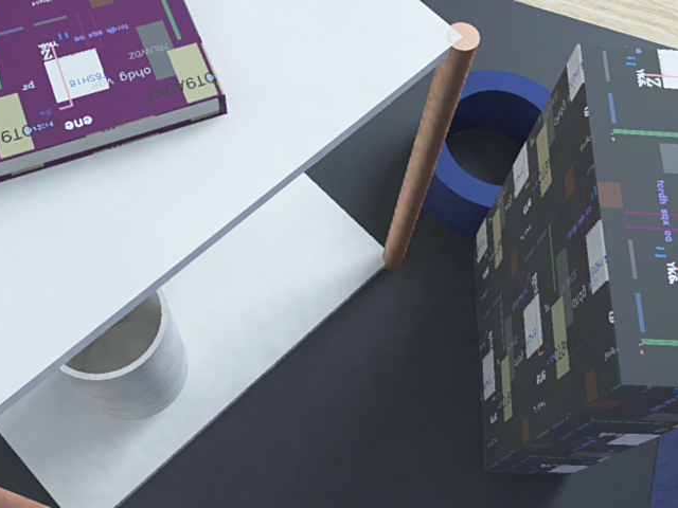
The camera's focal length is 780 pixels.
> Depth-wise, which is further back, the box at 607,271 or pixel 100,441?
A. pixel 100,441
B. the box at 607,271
A. pixel 100,441
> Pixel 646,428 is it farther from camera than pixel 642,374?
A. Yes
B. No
A. Yes
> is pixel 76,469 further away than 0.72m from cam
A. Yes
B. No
B. No
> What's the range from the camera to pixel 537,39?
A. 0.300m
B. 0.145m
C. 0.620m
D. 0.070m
C. 0.620m
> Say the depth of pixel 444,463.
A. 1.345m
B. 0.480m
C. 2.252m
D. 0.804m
B. 0.480m
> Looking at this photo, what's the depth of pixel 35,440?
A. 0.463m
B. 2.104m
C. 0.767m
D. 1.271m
A. 0.463m
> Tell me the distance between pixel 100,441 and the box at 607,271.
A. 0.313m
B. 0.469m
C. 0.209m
A. 0.313m
